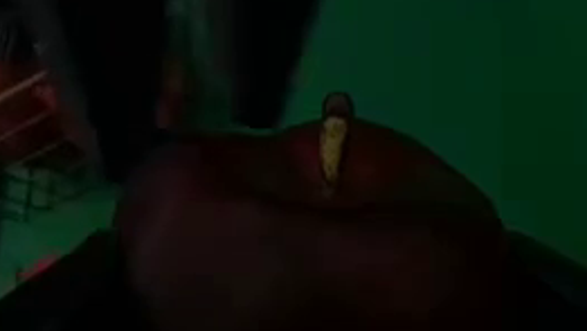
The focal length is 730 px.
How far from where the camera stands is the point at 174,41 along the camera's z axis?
52.0cm

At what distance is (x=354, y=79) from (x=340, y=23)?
0.05 meters

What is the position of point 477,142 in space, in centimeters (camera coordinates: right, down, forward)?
(8.8, -1.1, 35.5)

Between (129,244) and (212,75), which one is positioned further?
(212,75)

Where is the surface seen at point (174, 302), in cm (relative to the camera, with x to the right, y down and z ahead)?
(-1.4, 1.6, 8.4)

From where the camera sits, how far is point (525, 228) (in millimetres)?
324

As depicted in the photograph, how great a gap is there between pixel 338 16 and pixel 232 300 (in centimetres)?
37.7

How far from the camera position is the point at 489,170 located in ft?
1.13

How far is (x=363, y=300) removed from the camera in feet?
0.27

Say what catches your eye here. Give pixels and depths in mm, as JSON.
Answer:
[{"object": "dark apple", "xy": [304, 262], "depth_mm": 83}]

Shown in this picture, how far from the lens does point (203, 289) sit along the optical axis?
0.08m

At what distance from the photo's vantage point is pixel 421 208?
9.3 centimetres

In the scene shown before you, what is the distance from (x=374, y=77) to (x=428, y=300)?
0.33 metres

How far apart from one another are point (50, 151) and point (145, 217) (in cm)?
47.1

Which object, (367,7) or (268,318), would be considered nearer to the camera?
(268,318)

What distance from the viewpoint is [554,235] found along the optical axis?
315mm

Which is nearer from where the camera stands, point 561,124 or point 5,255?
point 561,124

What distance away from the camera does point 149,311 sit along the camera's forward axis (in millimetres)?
86
